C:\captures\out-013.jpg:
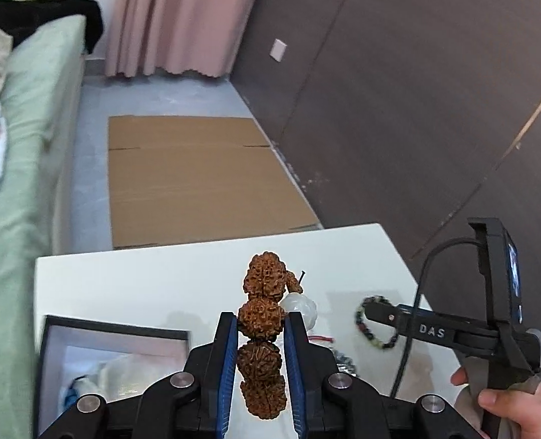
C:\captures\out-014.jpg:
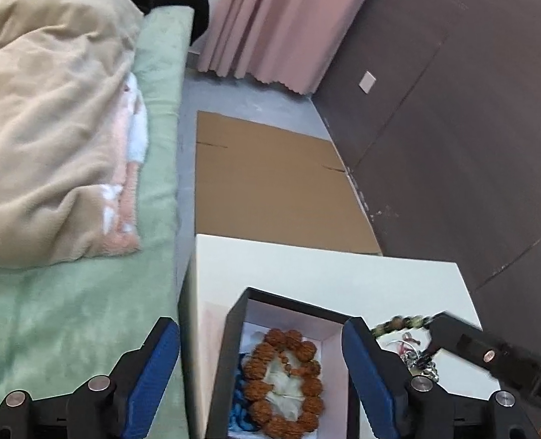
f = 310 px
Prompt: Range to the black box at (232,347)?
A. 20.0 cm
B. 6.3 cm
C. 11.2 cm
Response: A. 20.0 cm

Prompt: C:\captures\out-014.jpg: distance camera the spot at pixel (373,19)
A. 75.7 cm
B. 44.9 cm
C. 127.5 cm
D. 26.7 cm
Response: C. 127.5 cm

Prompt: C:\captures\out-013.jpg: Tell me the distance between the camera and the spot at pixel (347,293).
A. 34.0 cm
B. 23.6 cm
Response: A. 34.0 cm

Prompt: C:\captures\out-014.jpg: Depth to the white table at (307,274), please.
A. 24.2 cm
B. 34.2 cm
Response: B. 34.2 cm

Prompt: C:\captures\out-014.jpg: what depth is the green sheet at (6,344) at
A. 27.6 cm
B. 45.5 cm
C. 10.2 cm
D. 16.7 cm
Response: D. 16.7 cm

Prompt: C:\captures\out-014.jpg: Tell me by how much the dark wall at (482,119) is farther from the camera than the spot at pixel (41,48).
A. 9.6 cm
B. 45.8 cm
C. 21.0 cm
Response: B. 45.8 cm

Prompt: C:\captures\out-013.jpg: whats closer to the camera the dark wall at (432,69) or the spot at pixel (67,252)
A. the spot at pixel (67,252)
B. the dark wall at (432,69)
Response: A. the spot at pixel (67,252)

